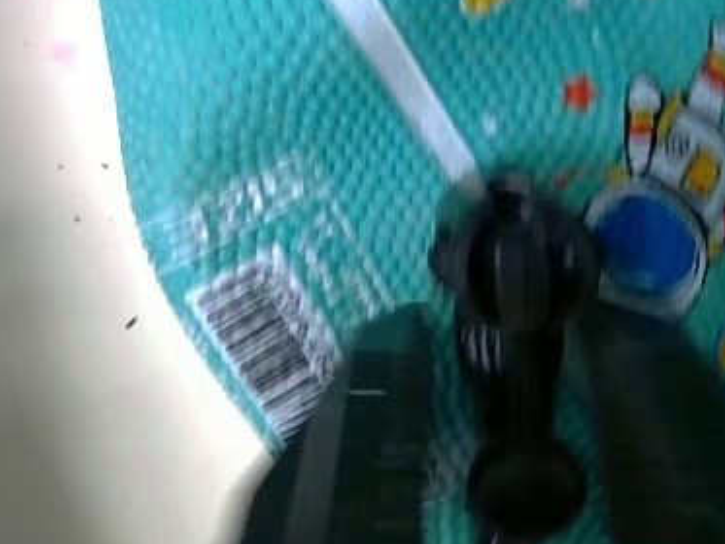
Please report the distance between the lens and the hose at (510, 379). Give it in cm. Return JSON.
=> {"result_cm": 8.9}
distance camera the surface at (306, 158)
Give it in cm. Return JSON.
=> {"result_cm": 10.2}
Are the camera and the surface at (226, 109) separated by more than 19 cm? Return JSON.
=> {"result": false}
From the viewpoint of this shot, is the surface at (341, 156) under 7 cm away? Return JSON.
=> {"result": false}
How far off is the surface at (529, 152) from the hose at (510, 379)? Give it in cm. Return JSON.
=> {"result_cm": 3.1}
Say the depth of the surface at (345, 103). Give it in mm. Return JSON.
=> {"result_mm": 100}
